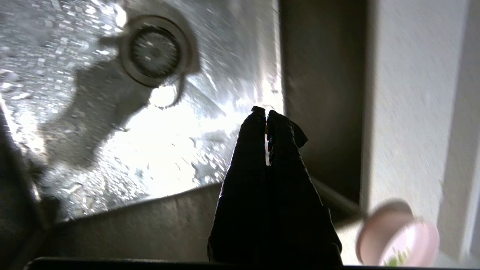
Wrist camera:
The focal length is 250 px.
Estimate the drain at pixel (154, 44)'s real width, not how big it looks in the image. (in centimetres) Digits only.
11.0
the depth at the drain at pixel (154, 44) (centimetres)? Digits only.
40.5
